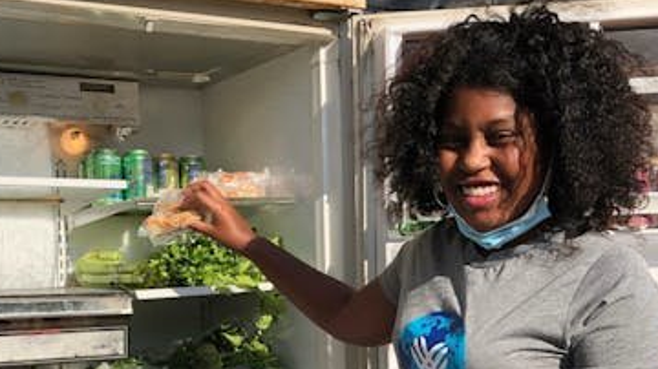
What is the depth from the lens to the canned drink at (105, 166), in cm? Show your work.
Opposite edges: (89, 163), (121, 163)
Actual size across the line of sight ~ 11.3 cm
Apparent size = 121 - 89 = 32 px
Focal length ~ 880 px
Distance = focal length * actual size / apparent size = 880 * 11.3 / 32 = 310.8 cm
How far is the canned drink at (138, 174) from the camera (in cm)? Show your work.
Opposite edges: (136, 149), (139, 199)
Actual size across the line of sight ~ 17.8 cm
Apparent size = sqrt((139 - 136)**2 + (199 - 149)**2) = 50 px
Distance = focal length * actual size / apparent size = 880 * 17.8 / 50 = 313.3 cm
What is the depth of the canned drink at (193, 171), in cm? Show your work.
Opposite edges: (185, 156), (185, 187)
Actual size across the line of sight ~ 11.5 cm
Apparent size = 187 - 156 = 31 px
Distance = focal length * actual size / apparent size = 880 * 11.5 / 31 = 326.5 cm
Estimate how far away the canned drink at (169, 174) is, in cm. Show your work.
Opposite edges: (167, 153), (168, 190)
Actual size across the line of sight ~ 13.6 cm
Apparent size = sqrt((168 - 167)**2 + (190 - 153)**2) = 37 px
Distance = focal length * actual size / apparent size = 880 * 13.6 / 37 = 323.5 cm
